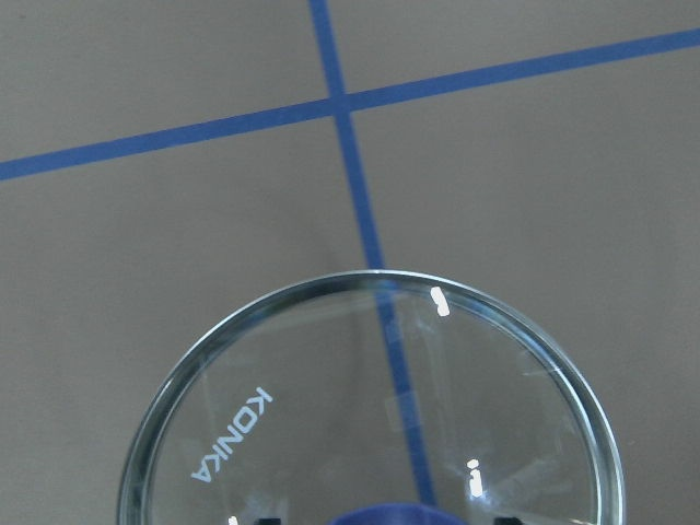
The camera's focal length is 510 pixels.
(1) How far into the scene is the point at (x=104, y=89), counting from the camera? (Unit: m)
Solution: approx. 0.288 m
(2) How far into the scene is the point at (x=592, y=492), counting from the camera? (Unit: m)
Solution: approx. 0.189 m
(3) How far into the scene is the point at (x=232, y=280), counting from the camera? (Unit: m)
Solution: approx. 0.295 m
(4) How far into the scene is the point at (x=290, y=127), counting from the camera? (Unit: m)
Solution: approx. 0.292 m
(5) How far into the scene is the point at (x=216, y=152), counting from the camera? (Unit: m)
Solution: approx. 0.292 m
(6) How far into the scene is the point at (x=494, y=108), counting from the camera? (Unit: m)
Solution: approx. 0.295 m
